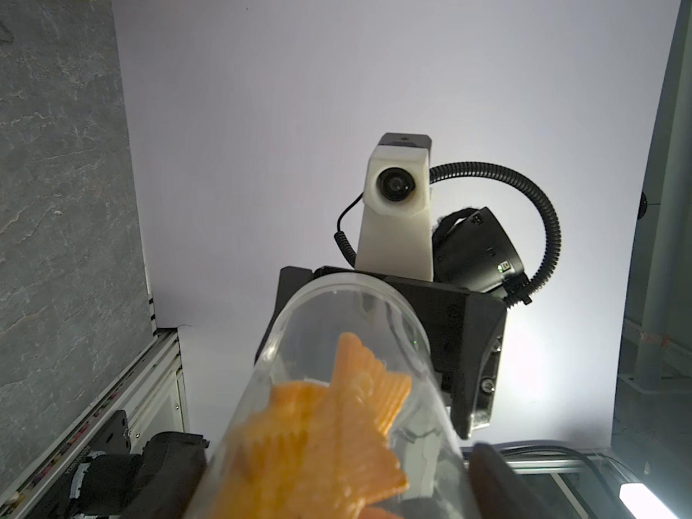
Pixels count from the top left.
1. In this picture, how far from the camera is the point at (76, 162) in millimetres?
~440 mm
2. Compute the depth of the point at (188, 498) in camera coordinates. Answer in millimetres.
~84 mm
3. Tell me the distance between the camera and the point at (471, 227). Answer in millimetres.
~270 mm
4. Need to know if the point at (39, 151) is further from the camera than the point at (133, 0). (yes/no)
No
